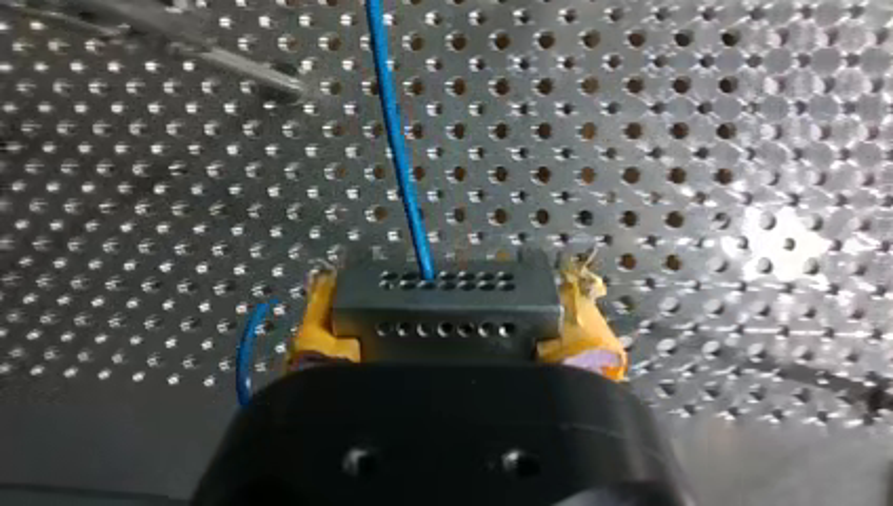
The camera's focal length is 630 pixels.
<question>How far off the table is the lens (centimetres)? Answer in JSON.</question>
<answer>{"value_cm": 30.5}</answer>
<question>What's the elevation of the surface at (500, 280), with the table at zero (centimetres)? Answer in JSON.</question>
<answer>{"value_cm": 18.1}</answer>
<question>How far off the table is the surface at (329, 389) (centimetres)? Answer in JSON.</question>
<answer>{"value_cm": 22.5}</answer>
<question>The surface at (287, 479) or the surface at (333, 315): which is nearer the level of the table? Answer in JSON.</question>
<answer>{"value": "surface at (333, 315)"}</answer>
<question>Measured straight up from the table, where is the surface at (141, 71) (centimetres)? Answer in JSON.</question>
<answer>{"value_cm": 0.0}</answer>
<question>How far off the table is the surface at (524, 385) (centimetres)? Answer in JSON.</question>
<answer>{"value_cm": 22.2}</answer>
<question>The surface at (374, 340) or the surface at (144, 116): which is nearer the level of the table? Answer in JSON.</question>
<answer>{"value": "surface at (144, 116)"}</answer>
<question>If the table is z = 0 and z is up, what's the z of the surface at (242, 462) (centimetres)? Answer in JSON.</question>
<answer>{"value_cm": 23.7}</answer>
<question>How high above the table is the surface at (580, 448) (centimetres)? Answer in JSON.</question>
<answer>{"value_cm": 23.1}</answer>
